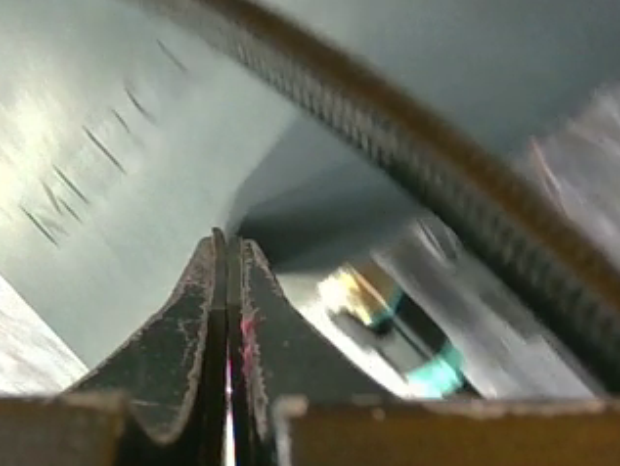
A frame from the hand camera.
**Question:** Please verify whether the lens is less than 10 cm from pixel (73, 347). (Y/N)
**Answer:** N

**Question:** Please verify whether the lens is less than 20 cm from pixel (511, 26). (Y/N)
**Answer:** Y

**Question:** Please verify whether the lens is less than 9.8 cm from pixel (112, 210). (Y/N)
**Answer:** N

